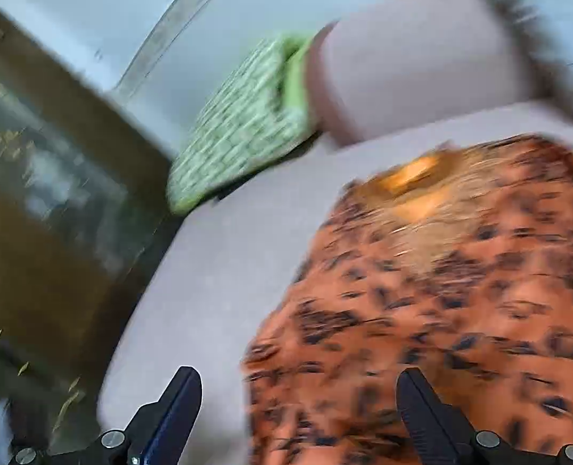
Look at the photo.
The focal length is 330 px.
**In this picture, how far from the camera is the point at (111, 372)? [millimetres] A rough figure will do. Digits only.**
683

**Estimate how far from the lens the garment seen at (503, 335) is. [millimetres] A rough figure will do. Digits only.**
193

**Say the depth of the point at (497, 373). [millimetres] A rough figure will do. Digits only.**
179

